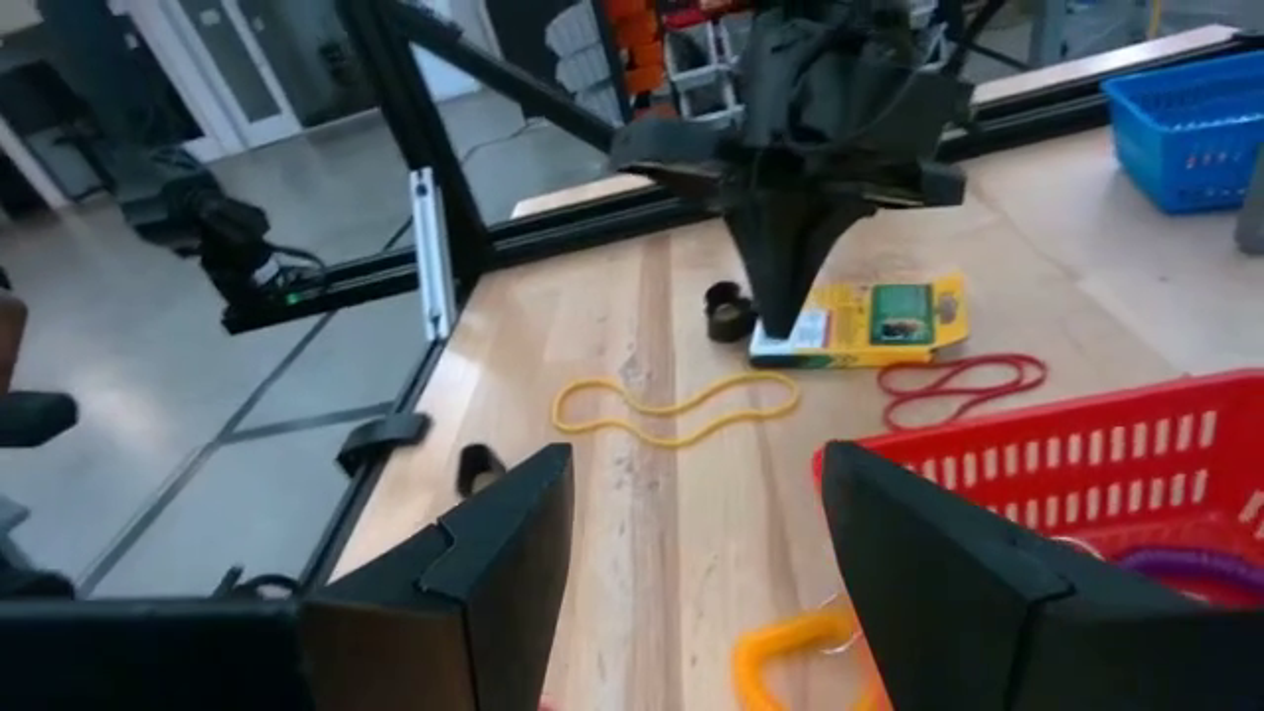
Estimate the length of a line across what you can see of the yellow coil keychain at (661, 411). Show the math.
Real span ≈ 14.7 cm
Edge pixels: (551, 416), (796, 406)
Span in the image = √((796 - 551)² + (416 - 406)²) = 245 px
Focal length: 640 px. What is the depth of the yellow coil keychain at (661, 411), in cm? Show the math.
Distance from the camera = focal length · real span / span in the image = 640 · 14.7 / 245 = 38.4 cm
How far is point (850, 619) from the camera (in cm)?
23.6
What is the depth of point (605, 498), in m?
0.325
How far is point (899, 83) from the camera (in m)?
0.261
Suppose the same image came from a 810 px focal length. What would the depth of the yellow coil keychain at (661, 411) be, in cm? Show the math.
Distance from the camera = focal length · real span / span in the image = 810 · 14.7 / 245 = 48.6 cm
